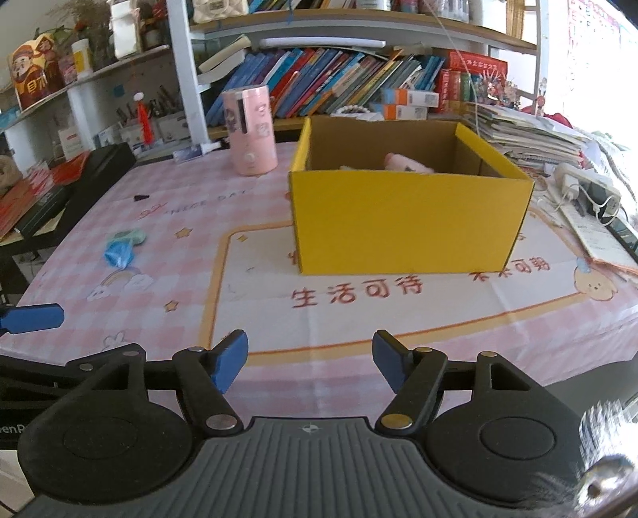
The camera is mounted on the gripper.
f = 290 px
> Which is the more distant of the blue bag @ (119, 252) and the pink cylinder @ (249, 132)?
the pink cylinder
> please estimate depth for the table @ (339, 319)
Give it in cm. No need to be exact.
27 cm
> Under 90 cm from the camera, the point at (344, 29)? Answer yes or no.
yes
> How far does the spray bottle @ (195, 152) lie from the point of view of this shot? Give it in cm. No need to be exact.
64 cm
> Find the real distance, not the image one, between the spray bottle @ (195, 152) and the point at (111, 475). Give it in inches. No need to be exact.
28 in
